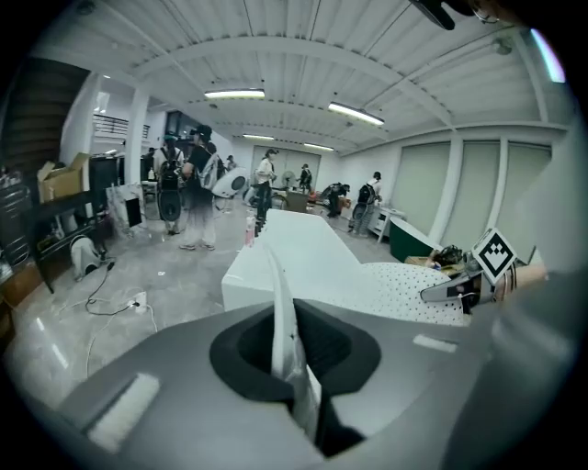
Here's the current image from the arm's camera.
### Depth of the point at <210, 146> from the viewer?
1.256 m.

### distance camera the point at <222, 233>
2.275 m.

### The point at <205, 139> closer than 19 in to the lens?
No.

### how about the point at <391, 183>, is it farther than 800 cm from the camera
No.

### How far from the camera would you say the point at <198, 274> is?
1.265 m.

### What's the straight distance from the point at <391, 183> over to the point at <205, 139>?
4.332 m.

